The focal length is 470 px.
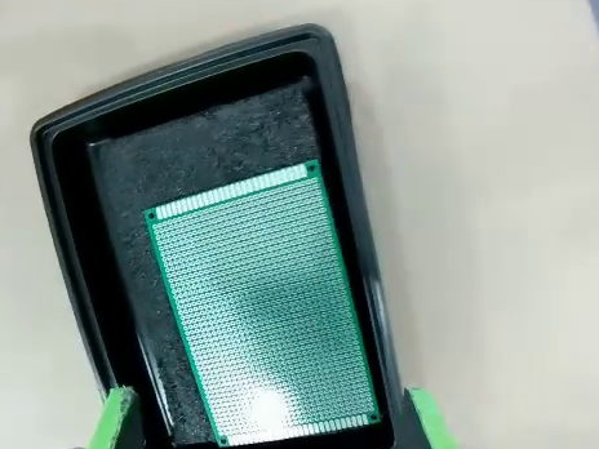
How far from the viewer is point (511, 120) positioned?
0.191 metres

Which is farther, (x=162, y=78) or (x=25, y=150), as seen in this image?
(x=25, y=150)

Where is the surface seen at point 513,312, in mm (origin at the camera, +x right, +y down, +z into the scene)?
(102, 40, 201)

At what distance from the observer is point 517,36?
7.29 inches

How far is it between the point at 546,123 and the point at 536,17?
5.1cm

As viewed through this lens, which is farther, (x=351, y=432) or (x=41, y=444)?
(x=41, y=444)

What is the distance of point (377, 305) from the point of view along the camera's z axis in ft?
0.603

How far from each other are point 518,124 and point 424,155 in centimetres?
4.7

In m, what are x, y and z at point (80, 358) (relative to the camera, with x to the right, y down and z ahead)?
(-0.121, 0.073, 0.229)

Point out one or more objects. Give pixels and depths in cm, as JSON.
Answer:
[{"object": "PCB", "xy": [262, 303], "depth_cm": 20.1}, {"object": "shallow black tray", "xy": [72, 217], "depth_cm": 19.4}]

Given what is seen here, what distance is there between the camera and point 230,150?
19.6cm

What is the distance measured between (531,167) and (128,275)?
0.193 m

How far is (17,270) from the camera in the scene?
22.8cm

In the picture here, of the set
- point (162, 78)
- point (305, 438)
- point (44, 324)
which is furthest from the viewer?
point (44, 324)

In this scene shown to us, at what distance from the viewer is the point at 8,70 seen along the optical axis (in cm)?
21.5

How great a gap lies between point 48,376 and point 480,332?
23.8 centimetres

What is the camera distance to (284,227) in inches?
7.72

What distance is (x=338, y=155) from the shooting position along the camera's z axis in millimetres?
178
